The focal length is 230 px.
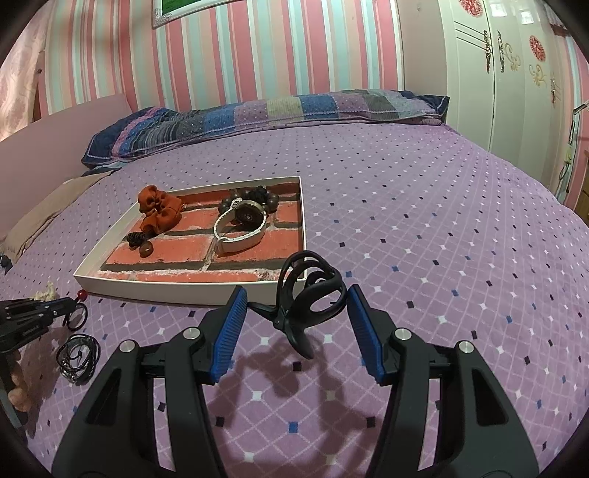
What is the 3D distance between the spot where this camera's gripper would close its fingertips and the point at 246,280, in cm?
12.2

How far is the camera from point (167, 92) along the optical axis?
1.357 meters

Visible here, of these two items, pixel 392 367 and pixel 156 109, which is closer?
pixel 392 367

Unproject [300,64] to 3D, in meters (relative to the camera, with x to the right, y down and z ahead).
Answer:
(0.049, -1.208, 1.292)

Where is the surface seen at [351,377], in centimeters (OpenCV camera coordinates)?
(4.2, 10.6, 14.1)

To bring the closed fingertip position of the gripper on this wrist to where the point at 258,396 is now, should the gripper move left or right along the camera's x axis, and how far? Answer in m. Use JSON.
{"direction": "left", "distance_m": 0.027}

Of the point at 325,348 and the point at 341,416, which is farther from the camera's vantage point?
the point at 325,348

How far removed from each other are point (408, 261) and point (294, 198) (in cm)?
21.9

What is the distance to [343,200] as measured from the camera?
14.30 inches

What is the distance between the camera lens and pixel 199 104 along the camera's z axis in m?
1.449

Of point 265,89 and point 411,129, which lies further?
point 265,89

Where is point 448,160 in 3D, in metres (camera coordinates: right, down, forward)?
(0.420, -0.199, 0.491)

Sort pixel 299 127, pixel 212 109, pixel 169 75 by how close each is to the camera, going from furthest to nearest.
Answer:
pixel 169 75, pixel 212 109, pixel 299 127

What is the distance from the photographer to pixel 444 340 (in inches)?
5.76

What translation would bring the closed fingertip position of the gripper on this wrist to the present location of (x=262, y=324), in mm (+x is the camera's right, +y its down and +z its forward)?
(-29, 43, 60)

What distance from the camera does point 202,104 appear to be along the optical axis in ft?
4.761

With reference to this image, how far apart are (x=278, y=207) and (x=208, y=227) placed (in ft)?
0.375

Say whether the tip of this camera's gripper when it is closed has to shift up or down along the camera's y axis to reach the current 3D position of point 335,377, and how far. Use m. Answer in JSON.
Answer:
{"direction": "down", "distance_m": 0.070}

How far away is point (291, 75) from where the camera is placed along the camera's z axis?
1347 millimetres

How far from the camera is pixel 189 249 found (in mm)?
291

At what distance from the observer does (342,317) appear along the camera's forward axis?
18.8 centimetres

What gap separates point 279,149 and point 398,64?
4.730 ft

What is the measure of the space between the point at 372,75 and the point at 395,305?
1.732 metres

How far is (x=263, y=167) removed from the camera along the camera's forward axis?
0.528 meters

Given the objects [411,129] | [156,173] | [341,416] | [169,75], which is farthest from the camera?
[169,75]

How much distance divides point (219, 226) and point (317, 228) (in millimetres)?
131

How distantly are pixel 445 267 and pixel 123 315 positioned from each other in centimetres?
37.2
